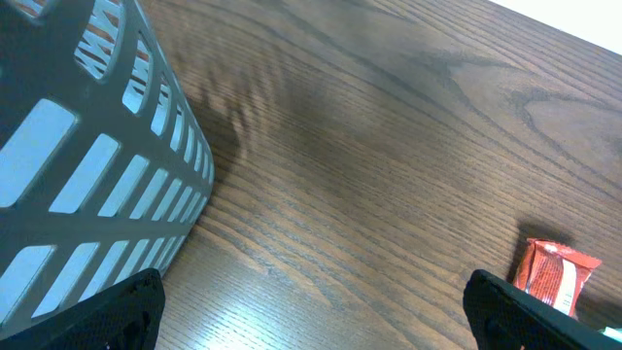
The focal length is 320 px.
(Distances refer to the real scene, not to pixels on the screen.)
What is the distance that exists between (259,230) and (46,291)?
170 millimetres

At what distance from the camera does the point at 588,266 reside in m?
0.247

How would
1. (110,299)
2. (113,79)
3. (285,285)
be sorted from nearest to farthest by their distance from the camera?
(110,299)
(113,79)
(285,285)

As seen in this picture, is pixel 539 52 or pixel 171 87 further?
pixel 539 52

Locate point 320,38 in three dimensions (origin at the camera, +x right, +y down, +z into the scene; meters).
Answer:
(0.007, -0.136, 0.312)

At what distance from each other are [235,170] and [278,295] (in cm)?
11.2

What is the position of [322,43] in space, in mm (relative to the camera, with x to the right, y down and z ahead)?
(9, -131, 311)

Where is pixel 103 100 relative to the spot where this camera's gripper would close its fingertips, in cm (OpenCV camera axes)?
(-6.6, -5.8, 0.4)

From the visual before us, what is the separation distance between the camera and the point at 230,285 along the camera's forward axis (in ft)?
0.855

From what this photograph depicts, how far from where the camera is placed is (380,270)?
270 mm

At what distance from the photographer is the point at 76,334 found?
6.4 centimetres

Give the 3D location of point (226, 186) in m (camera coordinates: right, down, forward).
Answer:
(-0.075, 0.009, 0.276)

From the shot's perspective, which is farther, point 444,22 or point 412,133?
point 444,22

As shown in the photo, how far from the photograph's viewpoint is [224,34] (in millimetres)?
307

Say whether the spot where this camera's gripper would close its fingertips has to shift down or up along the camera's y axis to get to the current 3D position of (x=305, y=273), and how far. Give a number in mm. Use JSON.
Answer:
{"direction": "down", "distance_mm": 49}

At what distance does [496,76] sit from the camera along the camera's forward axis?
315 mm

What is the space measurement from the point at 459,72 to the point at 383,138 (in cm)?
10.8

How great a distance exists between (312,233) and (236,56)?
182mm

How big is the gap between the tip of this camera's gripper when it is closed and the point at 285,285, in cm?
17.9

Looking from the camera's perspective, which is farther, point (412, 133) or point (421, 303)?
point (412, 133)

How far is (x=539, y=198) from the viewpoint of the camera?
0.291 metres

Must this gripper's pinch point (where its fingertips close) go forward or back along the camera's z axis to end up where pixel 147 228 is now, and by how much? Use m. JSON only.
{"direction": "forward", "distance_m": 0.075}

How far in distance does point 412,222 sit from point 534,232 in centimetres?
11.3

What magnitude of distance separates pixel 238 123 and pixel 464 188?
0.215 metres

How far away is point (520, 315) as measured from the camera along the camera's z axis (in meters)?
0.071

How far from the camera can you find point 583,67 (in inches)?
12.67

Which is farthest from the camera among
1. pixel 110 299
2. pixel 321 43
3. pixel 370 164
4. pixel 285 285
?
pixel 321 43
